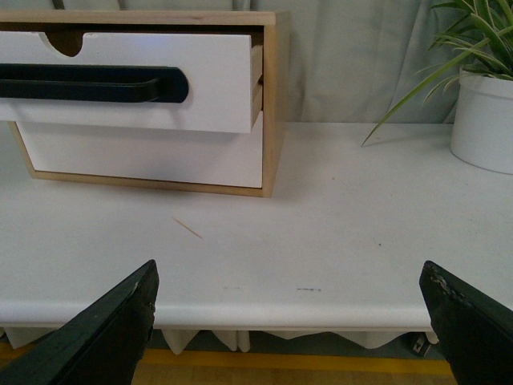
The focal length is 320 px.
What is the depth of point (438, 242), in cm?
33.7
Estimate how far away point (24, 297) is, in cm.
27.9
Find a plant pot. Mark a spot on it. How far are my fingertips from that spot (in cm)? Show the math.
Where the fingertips would meet: at (281, 268), depth ≈ 10.0 cm
Plant pot: at (482, 142), depth ≈ 46.7 cm
Ahead = object depth − fingertip depth = 46.7 − 10.0 = 36.7 cm
Right of the fingertips ≈ 32.5 cm
Down from the fingertips ≈ -10.2 cm
Total distance = √(ahead² + right² + down²) = √(36.7² + 32.5² + (-10.2)²) = 50.1 cm
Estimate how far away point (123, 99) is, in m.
0.26
